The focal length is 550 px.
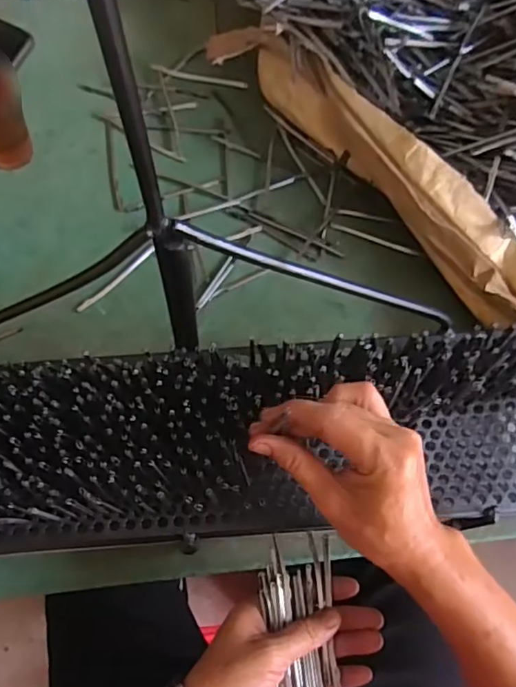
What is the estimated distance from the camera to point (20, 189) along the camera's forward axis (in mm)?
591

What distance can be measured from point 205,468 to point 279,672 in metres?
0.137

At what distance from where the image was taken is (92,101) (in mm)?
641

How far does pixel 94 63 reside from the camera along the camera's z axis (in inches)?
26.02

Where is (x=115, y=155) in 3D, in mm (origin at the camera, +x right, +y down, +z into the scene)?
(-151, -185, 609)

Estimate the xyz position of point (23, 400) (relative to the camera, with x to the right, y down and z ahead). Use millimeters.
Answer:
(-164, 42, 372)

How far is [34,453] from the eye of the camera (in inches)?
13.90

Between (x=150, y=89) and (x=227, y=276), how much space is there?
0.237 meters

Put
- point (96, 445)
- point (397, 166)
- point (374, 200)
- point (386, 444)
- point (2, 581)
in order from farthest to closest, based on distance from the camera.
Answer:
point (374, 200), point (397, 166), point (2, 581), point (96, 445), point (386, 444)

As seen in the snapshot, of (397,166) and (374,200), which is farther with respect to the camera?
(374,200)

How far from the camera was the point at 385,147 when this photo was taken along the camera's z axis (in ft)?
1.787

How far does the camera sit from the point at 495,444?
1.420 feet

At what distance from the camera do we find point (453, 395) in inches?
17.01

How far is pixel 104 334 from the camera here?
533mm

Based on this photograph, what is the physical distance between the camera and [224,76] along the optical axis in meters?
0.655

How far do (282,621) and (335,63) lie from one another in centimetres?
48.2

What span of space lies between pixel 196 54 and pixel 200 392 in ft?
1.433

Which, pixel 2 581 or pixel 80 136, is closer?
pixel 2 581

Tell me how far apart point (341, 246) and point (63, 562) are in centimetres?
39.5

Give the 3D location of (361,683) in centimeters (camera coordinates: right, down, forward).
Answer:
(6.9, 22.8, 33.9)

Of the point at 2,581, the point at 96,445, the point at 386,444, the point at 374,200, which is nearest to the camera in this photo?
the point at 386,444

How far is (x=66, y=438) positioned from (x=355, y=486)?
0.193 meters

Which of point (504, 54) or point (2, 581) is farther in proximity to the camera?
point (504, 54)
